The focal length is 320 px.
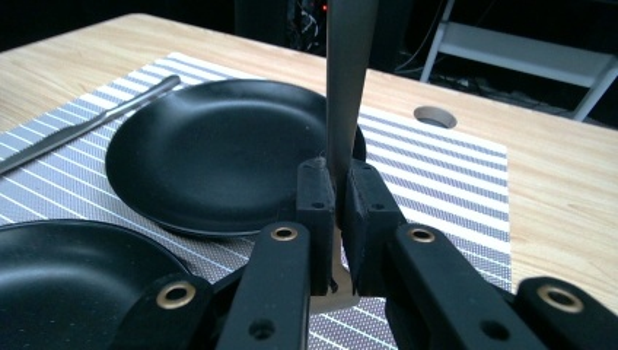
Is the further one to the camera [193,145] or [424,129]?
[424,129]

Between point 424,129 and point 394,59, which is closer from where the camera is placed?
point 424,129

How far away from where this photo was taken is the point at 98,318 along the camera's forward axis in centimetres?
16.3

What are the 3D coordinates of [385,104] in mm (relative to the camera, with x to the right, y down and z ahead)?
(94, -86, 385)

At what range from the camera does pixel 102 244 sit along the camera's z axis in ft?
0.594

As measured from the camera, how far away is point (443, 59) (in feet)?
6.090

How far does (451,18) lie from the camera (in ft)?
5.264

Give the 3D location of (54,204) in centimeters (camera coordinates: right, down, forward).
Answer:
(-19.2, 2.3, 23.8)

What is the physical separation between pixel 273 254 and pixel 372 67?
176.5cm

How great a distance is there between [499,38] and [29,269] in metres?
1.808

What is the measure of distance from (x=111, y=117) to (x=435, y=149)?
33.1 centimetres

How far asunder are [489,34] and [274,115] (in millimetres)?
1571

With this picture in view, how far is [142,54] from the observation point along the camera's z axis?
445mm

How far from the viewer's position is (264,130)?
1.020ft

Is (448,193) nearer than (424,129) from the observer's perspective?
Yes

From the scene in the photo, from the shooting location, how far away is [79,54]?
432mm

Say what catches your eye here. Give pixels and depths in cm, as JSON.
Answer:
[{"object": "flat metal utensil", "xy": [350, 75], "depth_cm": 7.4}]

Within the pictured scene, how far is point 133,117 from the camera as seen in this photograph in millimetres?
283
